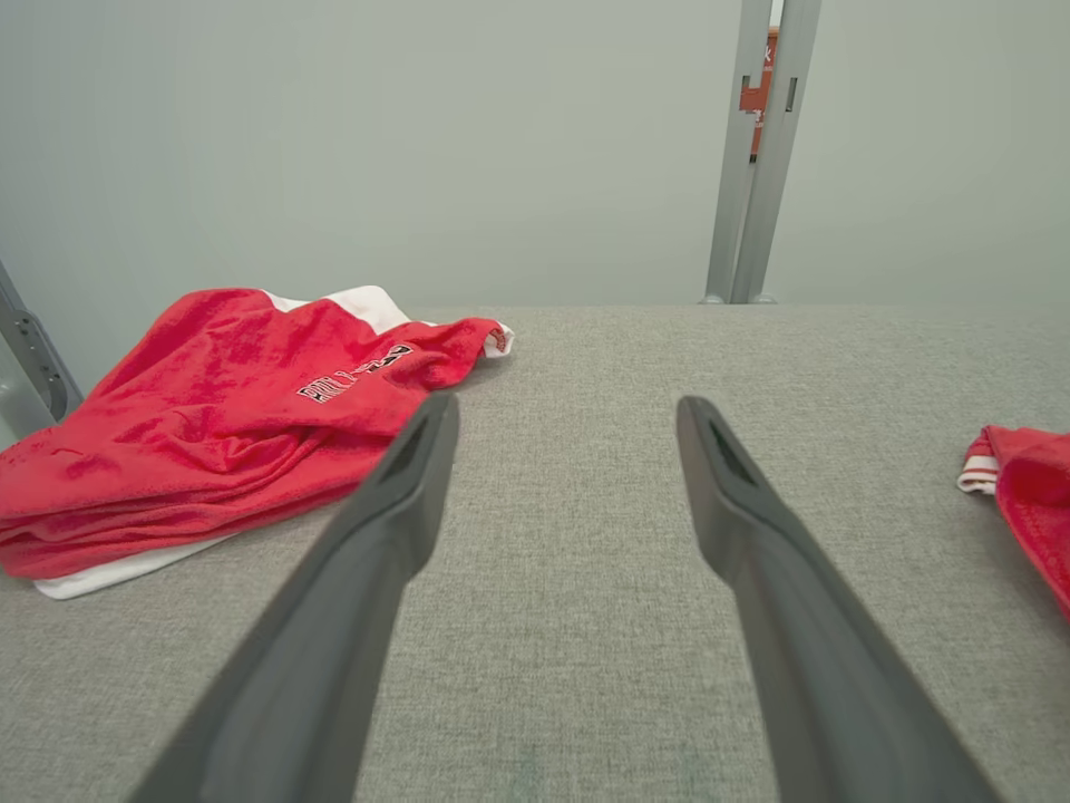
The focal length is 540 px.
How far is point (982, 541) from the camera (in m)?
0.216
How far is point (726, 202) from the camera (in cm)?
66.6
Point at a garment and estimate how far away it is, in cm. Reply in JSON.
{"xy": [241, 419], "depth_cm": 25.4}
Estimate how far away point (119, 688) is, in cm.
18.4
